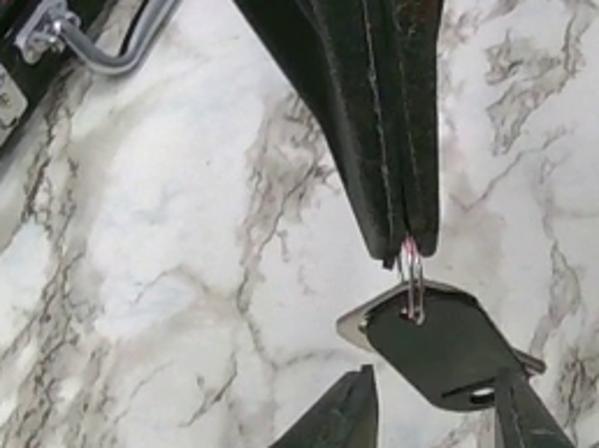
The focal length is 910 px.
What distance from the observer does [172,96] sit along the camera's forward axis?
43.8 centimetres

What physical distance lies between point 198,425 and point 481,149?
163mm

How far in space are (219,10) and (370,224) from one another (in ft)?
1.102

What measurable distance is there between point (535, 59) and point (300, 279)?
15.3 centimetres

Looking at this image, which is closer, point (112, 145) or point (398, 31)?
point (398, 31)

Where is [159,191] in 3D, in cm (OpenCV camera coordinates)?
(-5.8, -1.3, 40.6)

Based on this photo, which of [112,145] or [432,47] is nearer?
[432,47]

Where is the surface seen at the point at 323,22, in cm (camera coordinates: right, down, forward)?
(0.4, -3.0, 13.8)

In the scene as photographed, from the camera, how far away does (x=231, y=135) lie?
418mm

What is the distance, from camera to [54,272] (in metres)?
0.391

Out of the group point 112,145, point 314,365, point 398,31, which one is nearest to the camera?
point 398,31

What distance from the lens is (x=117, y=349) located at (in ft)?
1.194

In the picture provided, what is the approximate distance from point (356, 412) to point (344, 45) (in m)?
0.054

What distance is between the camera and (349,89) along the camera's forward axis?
0.142 m

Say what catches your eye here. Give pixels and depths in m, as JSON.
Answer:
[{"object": "key", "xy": [442, 353], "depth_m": 0.171}]

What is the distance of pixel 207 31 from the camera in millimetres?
460

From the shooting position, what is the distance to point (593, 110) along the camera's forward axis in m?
0.390

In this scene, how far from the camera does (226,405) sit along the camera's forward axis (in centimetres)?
34.1
